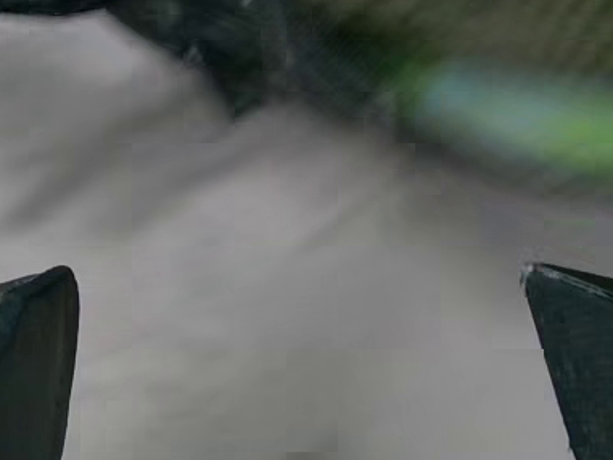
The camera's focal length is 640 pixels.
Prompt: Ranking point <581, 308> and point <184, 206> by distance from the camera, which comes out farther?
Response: Point <184, 206>

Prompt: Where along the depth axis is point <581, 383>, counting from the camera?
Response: Roughly 0.092 m

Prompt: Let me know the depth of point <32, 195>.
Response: Roughly 0.226 m

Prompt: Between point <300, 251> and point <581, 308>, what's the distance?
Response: Roughly 0.136 m

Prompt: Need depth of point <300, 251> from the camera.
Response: Roughly 0.221 m

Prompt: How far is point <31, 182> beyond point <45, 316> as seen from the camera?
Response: Roughly 0.147 m

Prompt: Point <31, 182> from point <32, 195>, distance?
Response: Roughly 0.006 m

